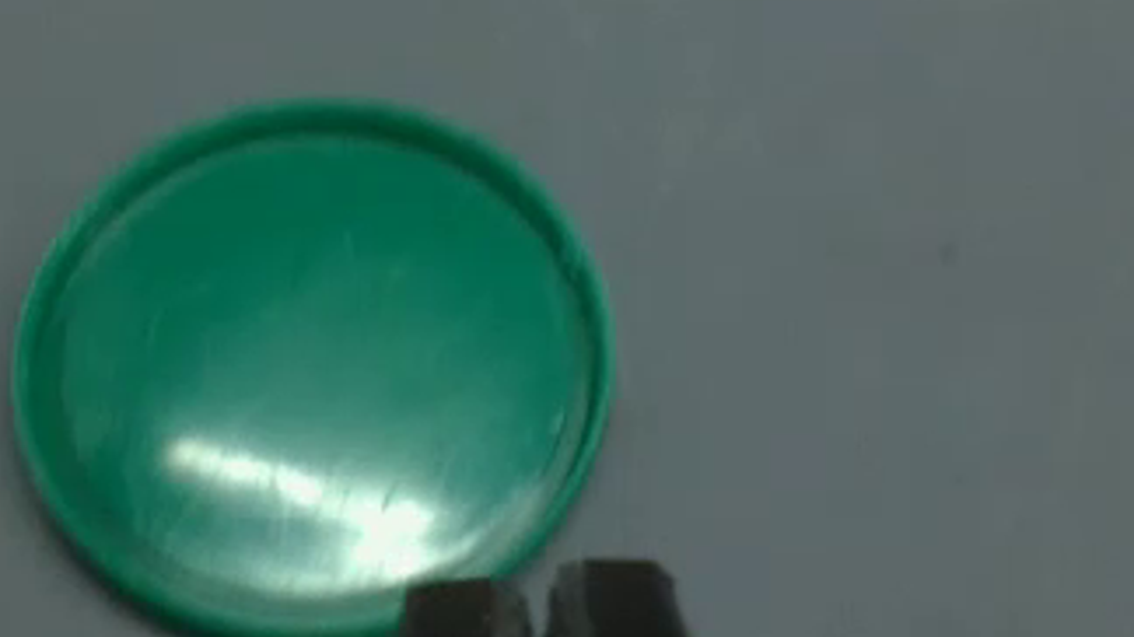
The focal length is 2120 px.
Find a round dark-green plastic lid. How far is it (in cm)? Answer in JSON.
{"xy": [313, 348], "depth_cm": 31.8}
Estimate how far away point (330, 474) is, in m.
0.306
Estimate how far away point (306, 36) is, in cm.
35.5
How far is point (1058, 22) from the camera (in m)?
0.355
